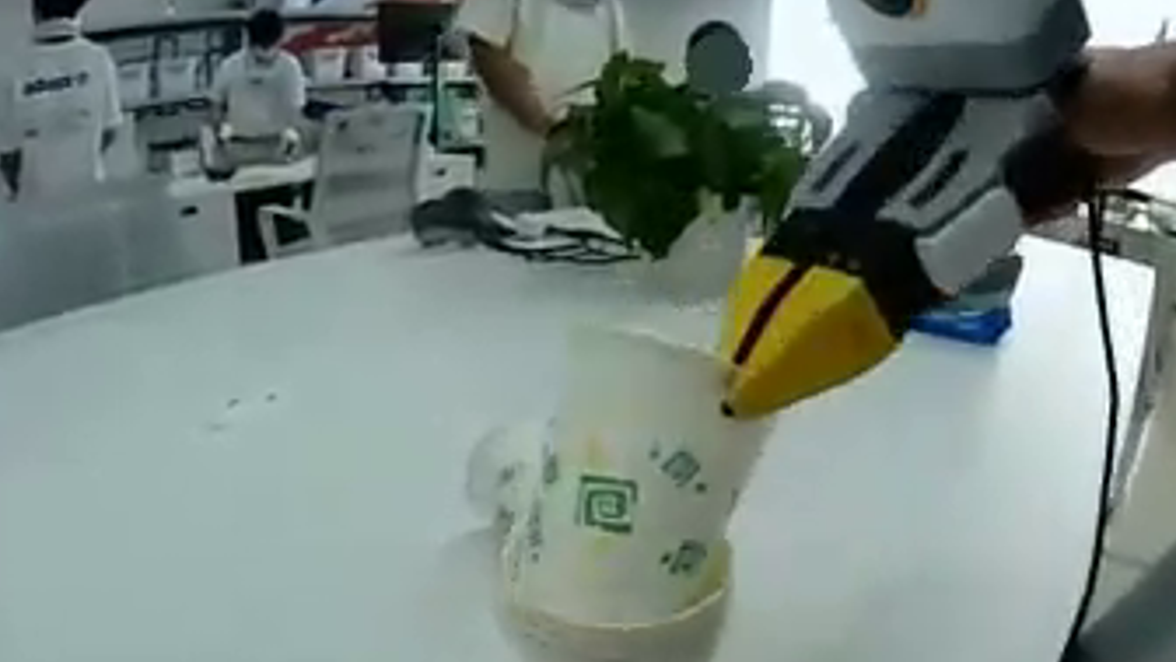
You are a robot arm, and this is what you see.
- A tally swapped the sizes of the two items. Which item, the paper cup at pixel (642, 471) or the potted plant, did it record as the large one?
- The paper cup.
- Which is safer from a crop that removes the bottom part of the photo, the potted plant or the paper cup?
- The potted plant.
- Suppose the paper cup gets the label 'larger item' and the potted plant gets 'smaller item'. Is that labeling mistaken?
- Yes.
